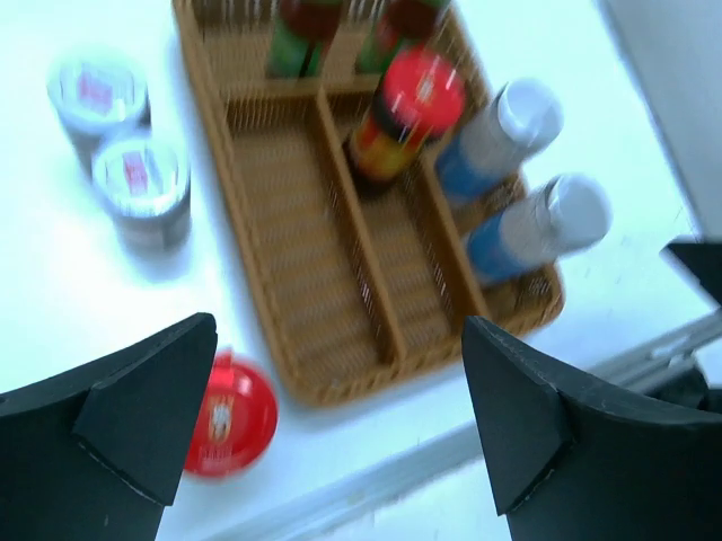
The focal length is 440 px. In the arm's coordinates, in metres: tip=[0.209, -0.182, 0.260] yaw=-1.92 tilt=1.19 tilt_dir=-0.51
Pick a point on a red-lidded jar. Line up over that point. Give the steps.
Red-lidded jar: pixel (417, 104)
Where the gripper would land: (239, 368)
Error right in the image ≈ 0.091 m
Error up in the image ≈ 0.180 m
Image right, in the arm's axes = (cos(yaw), sin(yaw)) = (cos(-1.92), sin(-1.92)) = (-0.342, -0.940)
Image up, in the arm's axes = (-sin(yaw), cos(yaw)) = (0.940, -0.342)
Move = error right × image right + error up × image up = 0.091 × (-0.342, -0.940) + 0.180 × (0.940, -0.342) = (0.138, -0.147) m
Goal = tip + move = (0.209, -0.182) + (0.138, -0.147) = (0.347, -0.329) m
Distance to move = √(0.138² + (-0.147)²) = 0.202 m
Lined up before moving (within 0.02 m)? 0.202 ≥ 0.02, so no
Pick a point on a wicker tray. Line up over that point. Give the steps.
Wicker tray: pixel (364, 287)
Where the gripper would land: (239, 368)
Error right in the image ≈ 0.099 m
Error up in the image ≈ 0.072 m
Image right, in the arm's axes = (cos(yaw), sin(yaw)) = (cos(-1.92), sin(-1.92)) = (-0.342, -0.940)
Image up, in the arm's axes = (-sin(yaw), cos(yaw)) = (0.940, -0.342)
Move = error right × image right + error up × image up = 0.099 × (-0.342, -0.940) + 0.072 × (0.940, -0.342) = (0.034, -0.118) m
Goal = tip + move = (0.209, -0.182) + (0.034, -0.118) = (0.243, -0.300) m
Distance to move = √(0.034² + (-0.118)²) = 0.123 m
Lined up before moving (within 0.02 m)? 0.123 ≥ 0.02, so no
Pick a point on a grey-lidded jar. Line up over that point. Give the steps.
Grey-lidded jar: pixel (96, 85)
Where the gripper would land: (239, 368)
Error right in the image ≈ -0.120 m
Error up in the image ≈ 0.174 m
Image right, in the arm's axes = (cos(yaw), sin(yaw)) = (cos(-1.92), sin(-1.92)) = (-0.342, -0.940)
Image up, in the arm's axes = (-sin(yaw), cos(yaw)) = (0.940, -0.342)
Move = error right × image right + error up × image up = -0.120 × (-0.342, -0.940) + 0.174 × (0.940, -0.342) = (0.205, 0.053) m
Goal = tip + move = (0.209, -0.182) + (0.205, 0.053) = (0.414, -0.129) m
Distance to move = √(0.205² + 0.053²) = 0.212 m
Lined up before moving (within 0.02 m)? 0.212 ≥ 0.02, so no
